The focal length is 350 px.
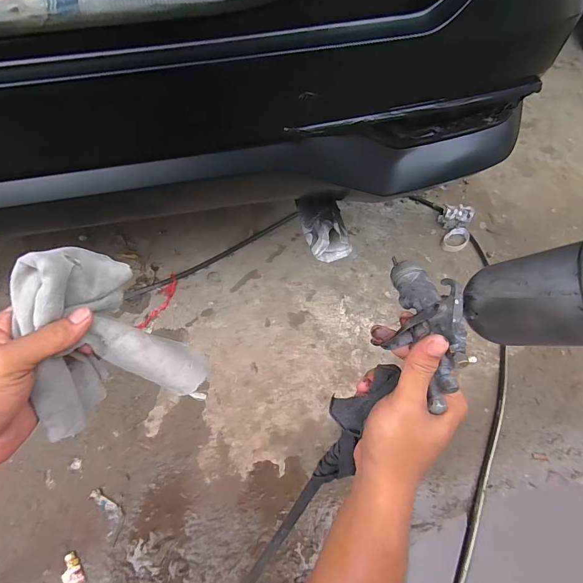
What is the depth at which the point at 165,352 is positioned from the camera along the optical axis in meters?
0.32

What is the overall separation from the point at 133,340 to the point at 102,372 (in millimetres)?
64

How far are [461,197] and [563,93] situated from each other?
1.15m

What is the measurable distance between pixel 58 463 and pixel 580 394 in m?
1.17

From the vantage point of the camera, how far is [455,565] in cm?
62.2

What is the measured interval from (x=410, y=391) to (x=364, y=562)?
5.29 inches

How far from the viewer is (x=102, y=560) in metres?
0.64

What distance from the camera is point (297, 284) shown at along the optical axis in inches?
38.47

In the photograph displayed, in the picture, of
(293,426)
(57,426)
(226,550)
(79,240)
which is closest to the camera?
(57,426)

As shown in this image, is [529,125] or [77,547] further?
[529,125]

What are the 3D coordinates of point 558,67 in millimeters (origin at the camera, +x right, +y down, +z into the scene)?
(1451, -1218, 1905)

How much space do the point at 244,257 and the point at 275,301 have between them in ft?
0.63

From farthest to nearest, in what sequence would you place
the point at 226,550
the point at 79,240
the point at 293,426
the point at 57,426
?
the point at 79,240
the point at 293,426
the point at 226,550
the point at 57,426

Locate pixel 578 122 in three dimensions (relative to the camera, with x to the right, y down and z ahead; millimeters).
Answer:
(1195, -702, 1455)

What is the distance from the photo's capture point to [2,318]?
276 mm

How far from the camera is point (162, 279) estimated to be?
102.3 cm

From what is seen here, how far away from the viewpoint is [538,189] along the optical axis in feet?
3.93

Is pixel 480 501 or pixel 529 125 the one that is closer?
pixel 480 501

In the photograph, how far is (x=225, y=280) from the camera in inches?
39.46

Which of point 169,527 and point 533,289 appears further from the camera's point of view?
point 169,527

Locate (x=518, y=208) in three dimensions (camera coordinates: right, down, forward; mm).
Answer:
(758, -278, 1166)

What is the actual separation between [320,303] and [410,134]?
0.51 meters

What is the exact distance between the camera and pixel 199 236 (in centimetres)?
107.7
